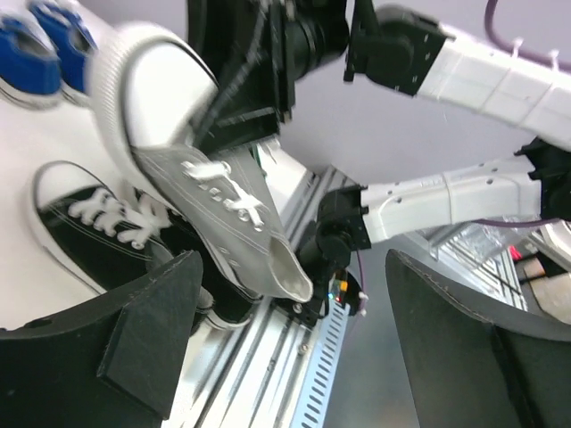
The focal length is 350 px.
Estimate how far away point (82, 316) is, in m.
0.079
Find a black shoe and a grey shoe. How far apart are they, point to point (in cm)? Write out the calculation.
Black shoe: at (103, 241), depth ~ 35.1 cm
Grey shoe: at (220, 193), depth ~ 24.1 cm
Offset in the image plane ~ 14.7 cm
Depth offset = 35.1 - 24.1 = 11.0 cm
Total distance = sqrt(offset in the image plane**2 + depth offset**2) = sqrt(14.7**2 + 11.0**2) = 18.4 cm
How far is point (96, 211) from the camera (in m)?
0.360
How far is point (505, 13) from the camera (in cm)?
55.9
